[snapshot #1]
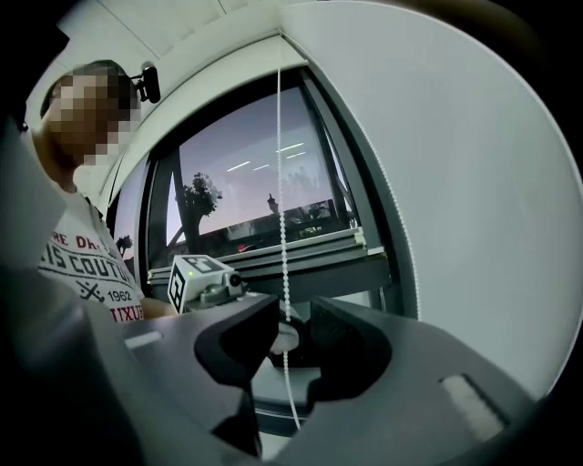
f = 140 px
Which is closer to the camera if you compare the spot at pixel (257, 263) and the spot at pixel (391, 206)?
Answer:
The spot at pixel (391, 206), by the look of it.
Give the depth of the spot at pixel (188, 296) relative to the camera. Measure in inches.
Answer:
The depth is 5.0 inches.
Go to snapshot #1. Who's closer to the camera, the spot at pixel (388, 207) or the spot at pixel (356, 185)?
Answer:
The spot at pixel (388, 207) is closer.
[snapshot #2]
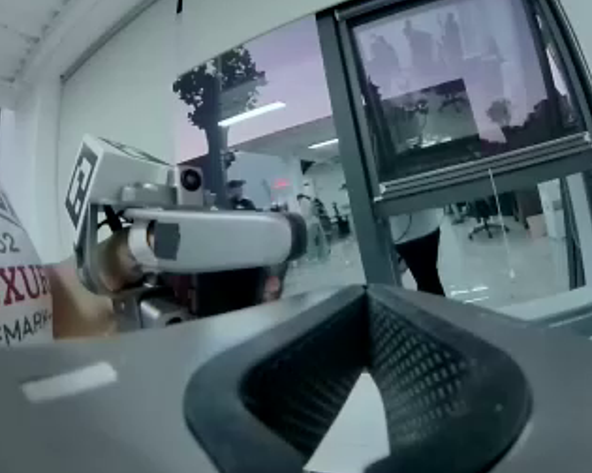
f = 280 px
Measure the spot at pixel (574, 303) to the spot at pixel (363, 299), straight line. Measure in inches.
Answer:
About 54.9 inches, straight-line.
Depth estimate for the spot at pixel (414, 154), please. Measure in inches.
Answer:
35.0 inches or so.
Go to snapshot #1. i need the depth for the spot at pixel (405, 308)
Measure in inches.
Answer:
Close to 7.6 inches.
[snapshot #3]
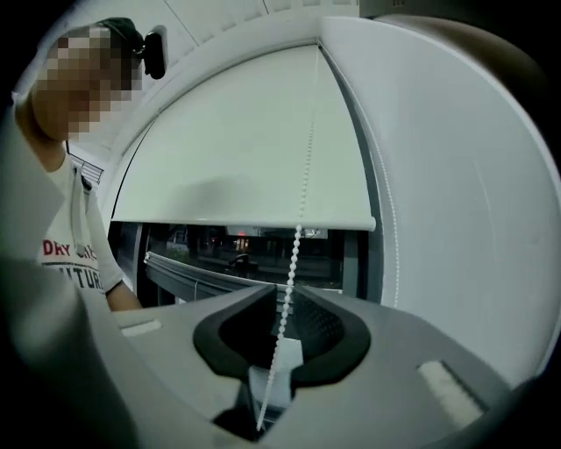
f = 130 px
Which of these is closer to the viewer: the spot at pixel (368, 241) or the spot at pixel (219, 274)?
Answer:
The spot at pixel (368, 241) is the nearer one.
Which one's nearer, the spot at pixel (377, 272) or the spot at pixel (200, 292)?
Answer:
The spot at pixel (377, 272) is closest.
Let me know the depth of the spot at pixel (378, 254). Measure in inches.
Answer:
7.5 inches.
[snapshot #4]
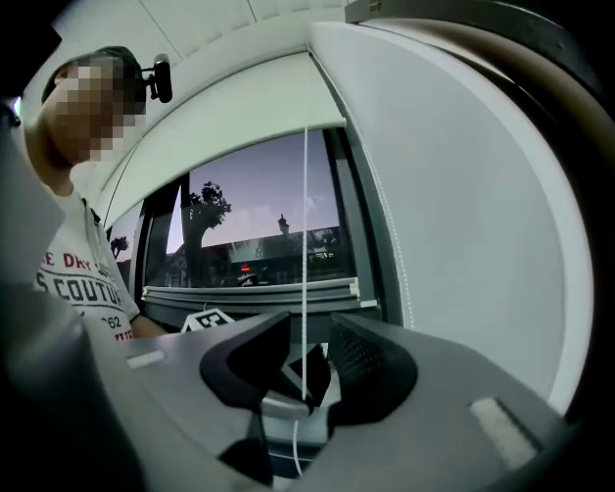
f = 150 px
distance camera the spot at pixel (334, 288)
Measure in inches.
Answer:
Maybe 11.7 inches.
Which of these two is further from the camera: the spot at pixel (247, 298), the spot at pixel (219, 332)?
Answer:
The spot at pixel (247, 298), I'd say.
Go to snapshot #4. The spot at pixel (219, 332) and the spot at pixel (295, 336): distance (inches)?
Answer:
Around 10.5 inches, point to point.
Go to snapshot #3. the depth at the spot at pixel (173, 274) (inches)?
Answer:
About 12.1 inches.
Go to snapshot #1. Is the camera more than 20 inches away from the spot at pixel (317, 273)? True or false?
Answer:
False
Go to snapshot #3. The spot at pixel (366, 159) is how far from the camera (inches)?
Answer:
8.7 inches or so.
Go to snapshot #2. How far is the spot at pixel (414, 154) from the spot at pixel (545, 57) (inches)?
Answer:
About 24.0 inches apart.
